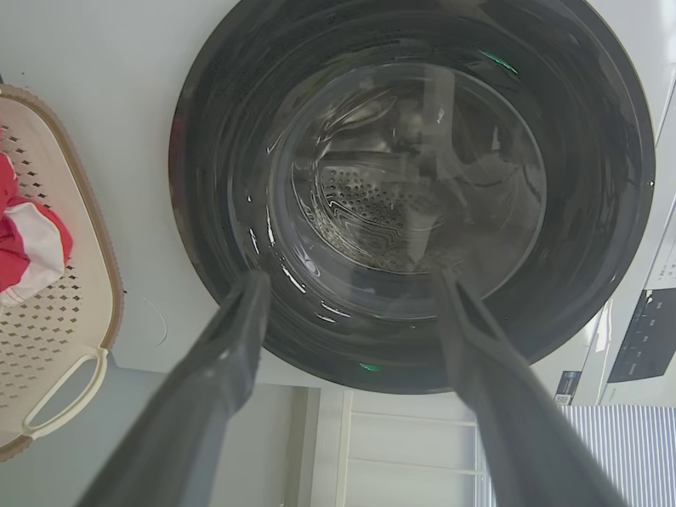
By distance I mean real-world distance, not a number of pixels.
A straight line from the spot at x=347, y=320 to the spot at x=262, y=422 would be 45.0 in long.
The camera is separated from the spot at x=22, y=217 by 17.5 in.
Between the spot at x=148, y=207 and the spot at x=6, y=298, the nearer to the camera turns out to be the spot at x=6, y=298.
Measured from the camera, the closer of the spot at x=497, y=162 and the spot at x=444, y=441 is the spot at x=497, y=162.
